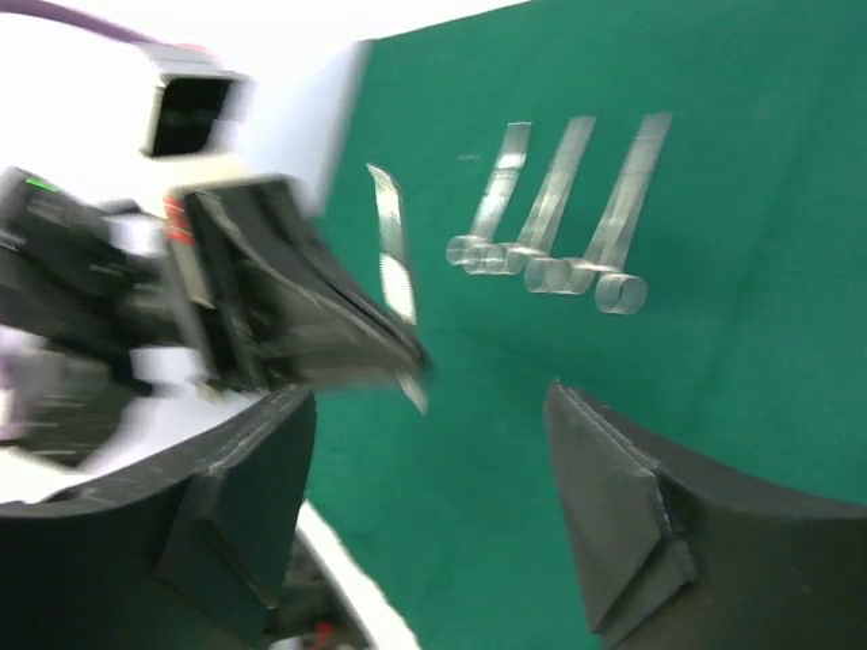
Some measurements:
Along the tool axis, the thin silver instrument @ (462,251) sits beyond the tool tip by 11.6 inches.
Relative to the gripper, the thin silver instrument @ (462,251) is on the right.
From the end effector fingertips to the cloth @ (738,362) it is 9.3 inches.
